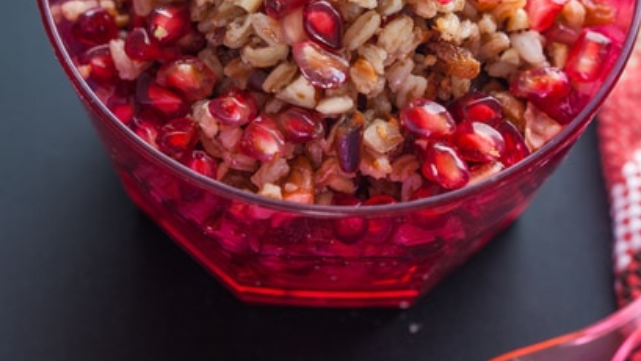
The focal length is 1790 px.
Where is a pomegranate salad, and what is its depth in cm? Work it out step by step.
Pixel: (339, 5)
Opposite edges: (66, 0), (612, 14)
Apparent size = √((612 − 66)² + (14 − 0)²) = 546 px
Real size ≈ 9.3 cm
Depth = focal length × real size ÷ apparent size = 1790 × 9.3 ÷ 546 = 30.5 cm
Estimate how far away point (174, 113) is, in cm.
30.7
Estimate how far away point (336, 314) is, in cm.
33.8
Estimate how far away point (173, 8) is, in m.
0.308
